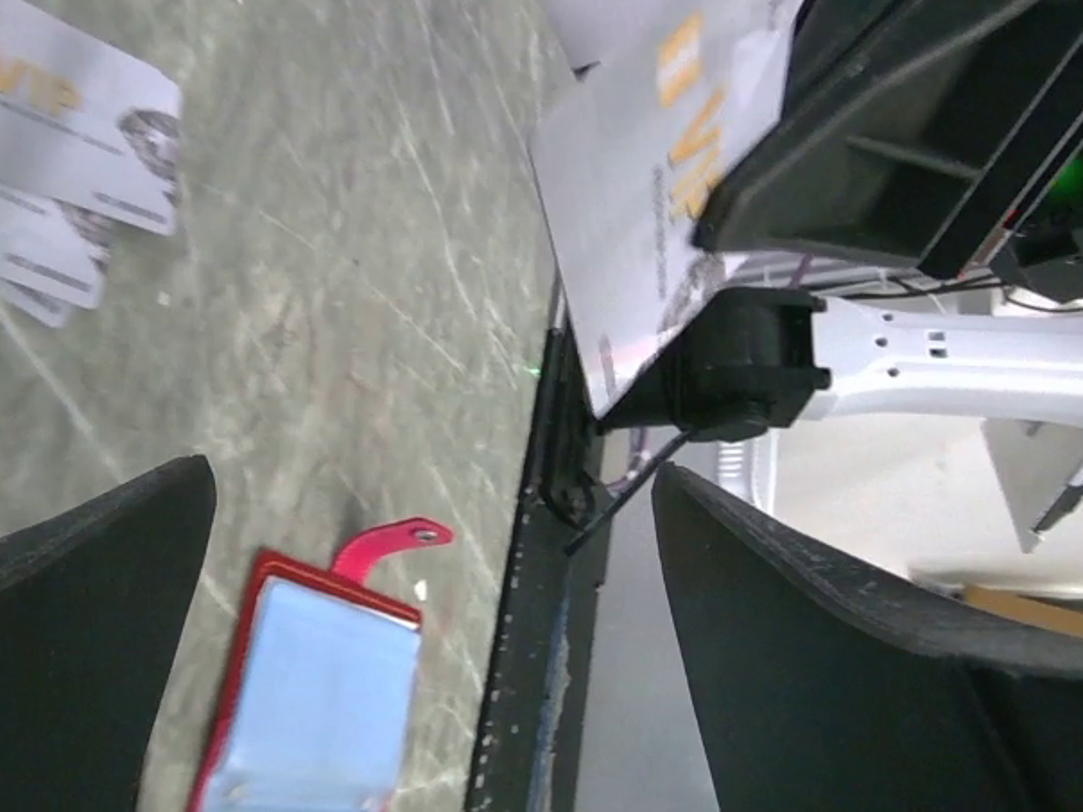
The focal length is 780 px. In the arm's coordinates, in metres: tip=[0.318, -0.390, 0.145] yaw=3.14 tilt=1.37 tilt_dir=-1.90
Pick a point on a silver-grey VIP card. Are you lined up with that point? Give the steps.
Silver-grey VIP card: at (6, 95)
Going straight down, the gripper lands at: (52, 518)
Gap right in the picture ≈ -0.040 m
Gap up in the picture ≈ 0.109 m
Picture right, in the arm's axes = (cos(yaw), sin(yaw)) = (cos(3.14), sin(3.14)) = (-1.000, 0.002)
Picture up, in the arm's axes = (-sin(yaw), cos(yaw)) = (-0.002, -1.000)
Move = gap right × picture right + gap up × picture up = -0.040 × (-1.000, 0.002) + 0.109 × (-0.002, -1.000) = (0.040, -0.109) m
Target = tip + move = (0.318, -0.390) + (0.040, -0.109) = (0.358, -0.499) m
Length of the move = √(0.040² + (-0.109)²) = 0.116 m
Lined up (within 0.02 m)? 0.116 ≥ 0.02, so no
